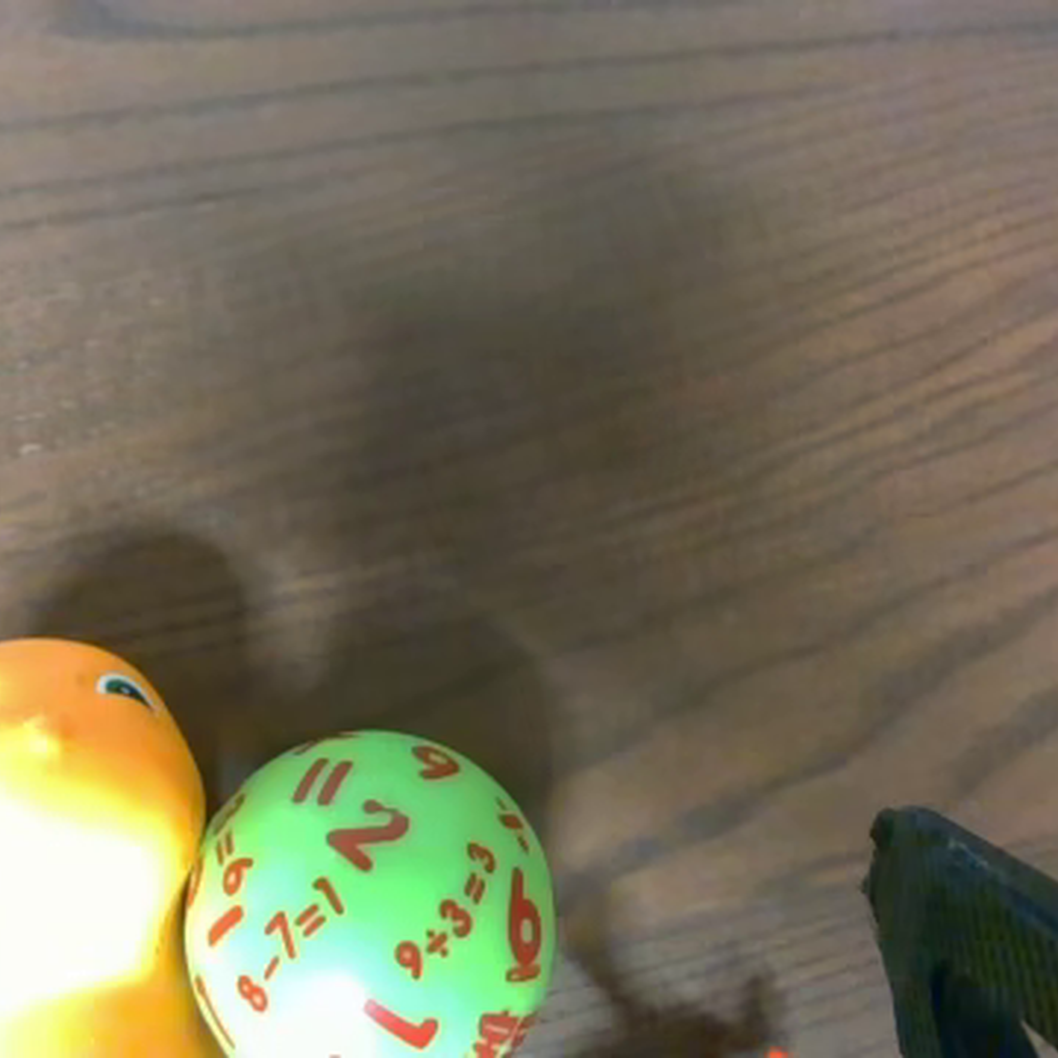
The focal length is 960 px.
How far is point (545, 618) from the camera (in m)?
0.221
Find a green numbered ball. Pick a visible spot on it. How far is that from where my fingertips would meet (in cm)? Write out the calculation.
Where the fingertips would meet: at (412, 875), depth ≈ 9.5 cm
Green numbered ball: at (368, 915), depth ≈ 14.5 cm
Forward = object depth - fingertip depth = 14.5 - 9.5 = 5.0 cm
Right of the fingertips ≈ -0.7 cm
Down from the fingertips ≈ 2.5 cm
Straight-line distance = sqrt(forward^2 + right^2 + down^2) = sqrt(5.0^2 + (-0.7)^2 + 2.5^2) = 5.6 cm
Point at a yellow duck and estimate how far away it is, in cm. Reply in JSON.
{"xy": [33, 724], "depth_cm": 15.6}
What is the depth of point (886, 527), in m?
0.225
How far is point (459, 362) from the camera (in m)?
0.237
